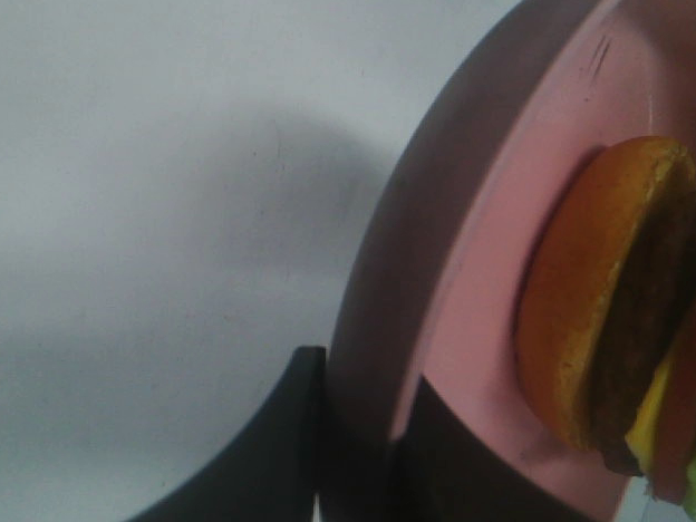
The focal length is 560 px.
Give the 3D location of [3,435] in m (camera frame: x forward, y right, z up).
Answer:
(0.238, -0.144, -0.073)

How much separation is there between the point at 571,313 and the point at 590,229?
0.023 m

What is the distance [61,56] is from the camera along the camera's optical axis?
0.696 ft

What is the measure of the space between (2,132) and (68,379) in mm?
109

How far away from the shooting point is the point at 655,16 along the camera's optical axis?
135mm

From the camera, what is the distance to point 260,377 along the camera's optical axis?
327 mm

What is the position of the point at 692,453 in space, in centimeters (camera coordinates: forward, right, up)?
(13.2, 8.0, -4.4)

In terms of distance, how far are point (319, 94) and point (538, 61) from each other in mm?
233

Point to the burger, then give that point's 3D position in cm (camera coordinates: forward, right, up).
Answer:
(602, 307), at (13.9, 6.3, -1.1)

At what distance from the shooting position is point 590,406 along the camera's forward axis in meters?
0.144

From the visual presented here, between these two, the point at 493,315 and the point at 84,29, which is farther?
the point at 84,29

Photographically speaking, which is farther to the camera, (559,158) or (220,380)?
(220,380)

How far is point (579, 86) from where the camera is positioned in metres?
0.135

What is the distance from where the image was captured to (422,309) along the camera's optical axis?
76 millimetres

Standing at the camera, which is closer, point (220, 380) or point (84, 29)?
point (84, 29)

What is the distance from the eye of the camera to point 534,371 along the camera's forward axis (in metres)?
0.150

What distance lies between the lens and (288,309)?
32.8 cm

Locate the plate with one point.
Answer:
[457, 276]

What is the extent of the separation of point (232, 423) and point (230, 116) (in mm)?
172
